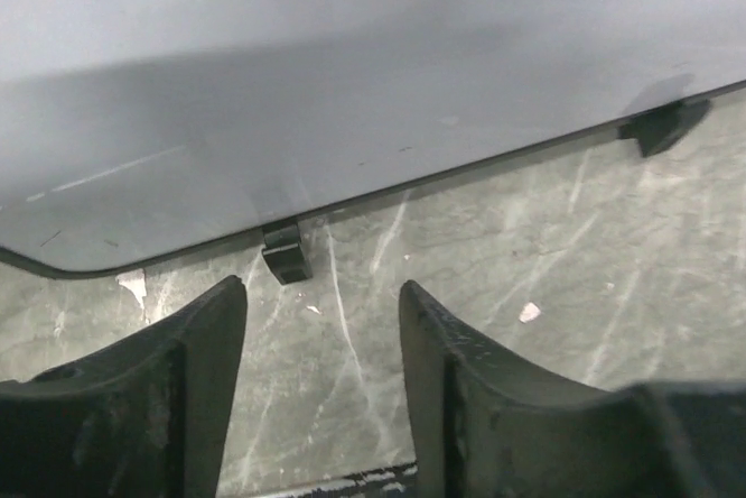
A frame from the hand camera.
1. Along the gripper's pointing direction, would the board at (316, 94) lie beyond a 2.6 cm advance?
no
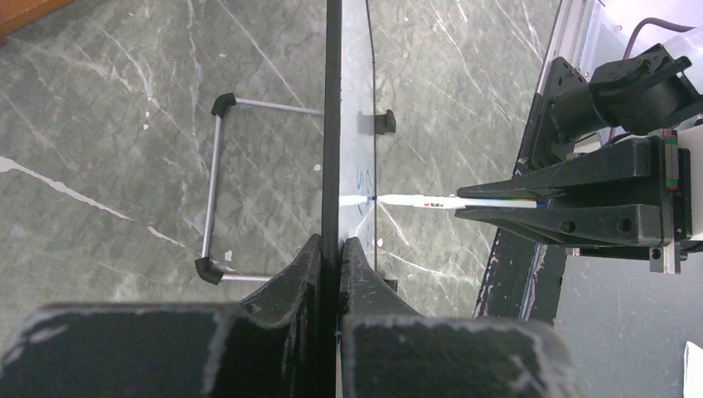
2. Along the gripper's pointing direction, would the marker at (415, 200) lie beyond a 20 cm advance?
no
